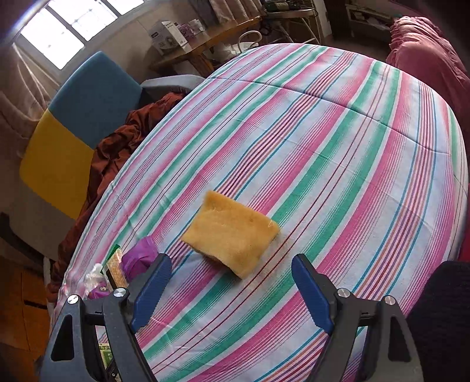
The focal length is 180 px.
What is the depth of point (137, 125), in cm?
48.4
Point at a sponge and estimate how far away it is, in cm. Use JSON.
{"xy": [232, 232], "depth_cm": 14.7}
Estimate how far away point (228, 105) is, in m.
0.27
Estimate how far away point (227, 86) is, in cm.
30.2
